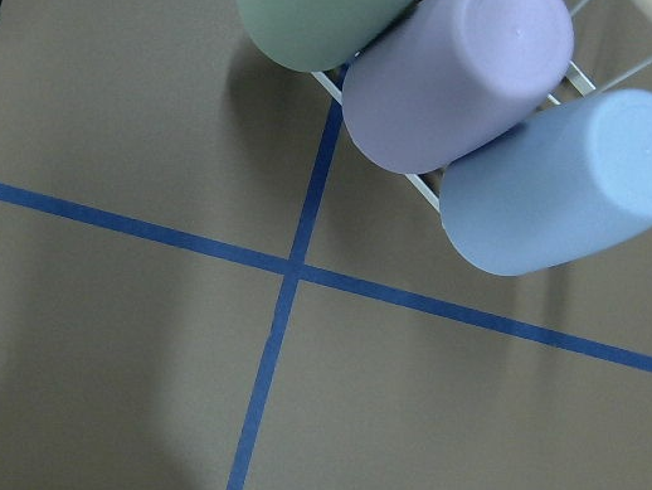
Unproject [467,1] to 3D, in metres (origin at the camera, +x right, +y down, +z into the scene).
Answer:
(0.053, -0.091, 0.221)

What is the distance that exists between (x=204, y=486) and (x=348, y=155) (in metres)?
0.226

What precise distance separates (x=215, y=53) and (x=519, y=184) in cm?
20.8

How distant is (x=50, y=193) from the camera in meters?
0.349

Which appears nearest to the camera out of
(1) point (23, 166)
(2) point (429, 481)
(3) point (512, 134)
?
(3) point (512, 134)

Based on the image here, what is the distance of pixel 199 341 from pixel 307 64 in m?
0.178

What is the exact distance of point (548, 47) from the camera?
0.745 feet

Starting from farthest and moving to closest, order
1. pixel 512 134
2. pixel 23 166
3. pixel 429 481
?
1. pixel 429 481
2. pixel 23 166
3. pixel 512 134

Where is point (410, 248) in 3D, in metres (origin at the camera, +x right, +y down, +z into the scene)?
(0.055, 0.002, 0.378)

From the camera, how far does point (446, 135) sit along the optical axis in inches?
10.22

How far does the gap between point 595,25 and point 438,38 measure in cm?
22.5

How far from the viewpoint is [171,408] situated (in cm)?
35.6

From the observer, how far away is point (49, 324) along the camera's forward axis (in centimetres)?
34.8

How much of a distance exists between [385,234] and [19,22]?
0.261 m

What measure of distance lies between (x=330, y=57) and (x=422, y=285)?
161 mm

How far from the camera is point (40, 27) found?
13.77 inches

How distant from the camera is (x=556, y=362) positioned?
0.390 m

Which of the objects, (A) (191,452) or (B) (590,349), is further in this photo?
(B) (590,349)

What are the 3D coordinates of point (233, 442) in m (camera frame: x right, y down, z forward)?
(-0.058, 0.124, 0.361)

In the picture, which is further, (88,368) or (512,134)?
(88,368)

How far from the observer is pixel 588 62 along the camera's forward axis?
39.4 centimetres

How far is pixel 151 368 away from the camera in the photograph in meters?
0.355
